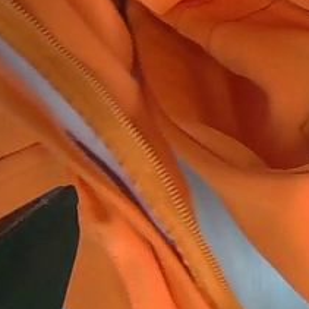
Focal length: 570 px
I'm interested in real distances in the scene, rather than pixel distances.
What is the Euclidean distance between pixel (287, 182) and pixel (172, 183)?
around 75 millimeters
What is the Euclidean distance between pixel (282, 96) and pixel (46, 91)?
around 114 millimeters
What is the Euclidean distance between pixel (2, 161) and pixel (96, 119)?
around 71 millimeters
